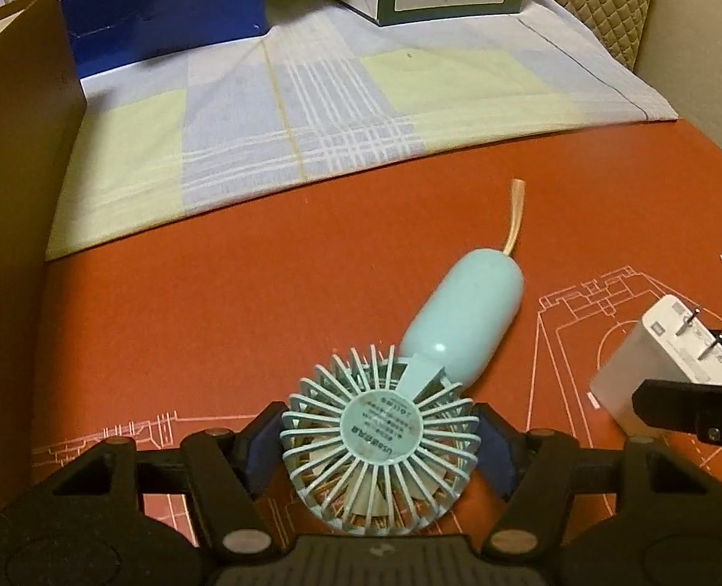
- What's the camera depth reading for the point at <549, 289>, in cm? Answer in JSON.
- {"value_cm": 20.9}
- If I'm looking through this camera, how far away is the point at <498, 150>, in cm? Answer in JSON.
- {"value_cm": 27.7}
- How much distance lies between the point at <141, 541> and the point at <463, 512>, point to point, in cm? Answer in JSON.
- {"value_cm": 11.9}
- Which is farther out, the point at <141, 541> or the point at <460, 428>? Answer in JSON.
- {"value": "point at <460, 428>"}
